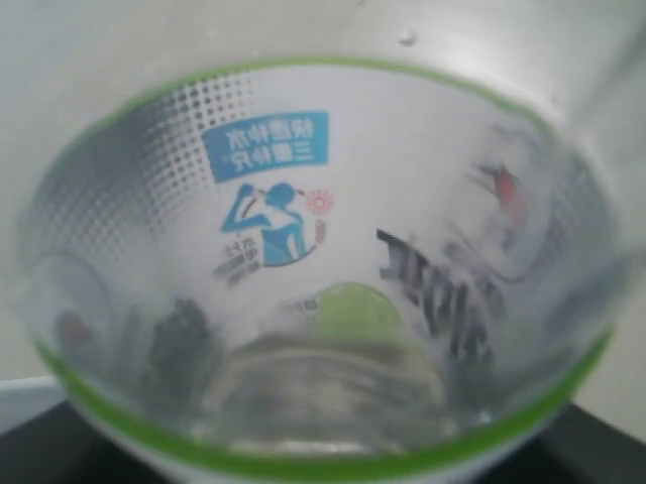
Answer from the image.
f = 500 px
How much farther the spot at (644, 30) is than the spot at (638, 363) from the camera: 17.4 cm.
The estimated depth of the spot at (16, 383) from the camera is 20.3 cm.
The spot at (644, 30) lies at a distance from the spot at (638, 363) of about 27.7 cm.
